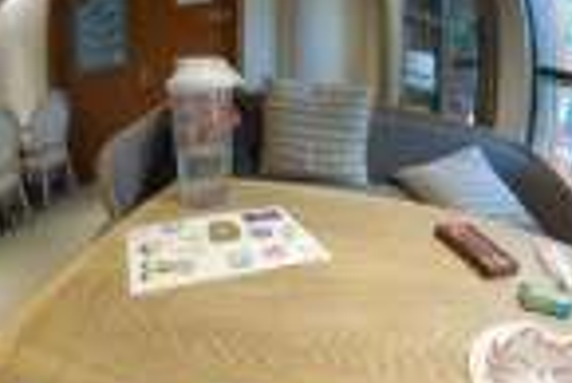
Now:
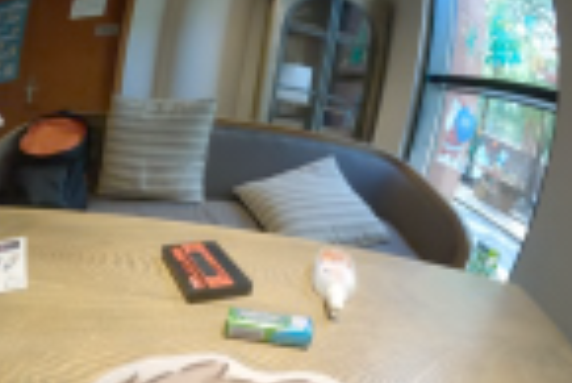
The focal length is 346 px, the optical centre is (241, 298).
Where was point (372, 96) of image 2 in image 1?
[490, 86]
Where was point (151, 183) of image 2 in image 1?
[317, 164]
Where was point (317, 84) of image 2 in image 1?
[441, 72]
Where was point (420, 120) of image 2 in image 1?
[537, 111]
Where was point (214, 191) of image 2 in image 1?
[376, 175]
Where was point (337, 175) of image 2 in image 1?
[483, 164]
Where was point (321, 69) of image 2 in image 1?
[442, 57]
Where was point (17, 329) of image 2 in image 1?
[359, 301]
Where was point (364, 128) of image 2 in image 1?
[486, 116]
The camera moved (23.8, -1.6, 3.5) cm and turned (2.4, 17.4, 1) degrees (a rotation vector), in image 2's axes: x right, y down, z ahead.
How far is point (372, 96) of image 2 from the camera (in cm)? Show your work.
In image 1: (490, 86)
Lens distortion: too large to triangulate
Estimated depth: about 201.4 cm
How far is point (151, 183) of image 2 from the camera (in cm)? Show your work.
In image 1: (317, 164)
Lens distortion: too large to triangulate
Estimated depth: about 123.1 cm
